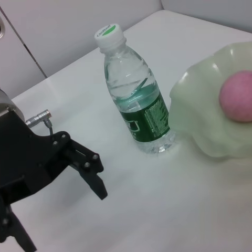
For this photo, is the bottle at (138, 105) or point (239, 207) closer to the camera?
point (239, 207)
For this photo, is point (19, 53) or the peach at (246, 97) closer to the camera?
peach at (246, 97)
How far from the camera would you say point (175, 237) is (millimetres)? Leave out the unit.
335
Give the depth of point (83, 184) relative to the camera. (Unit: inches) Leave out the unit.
17.8
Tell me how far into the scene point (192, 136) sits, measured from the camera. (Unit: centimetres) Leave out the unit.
35.9
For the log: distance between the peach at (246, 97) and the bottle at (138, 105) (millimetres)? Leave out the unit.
129
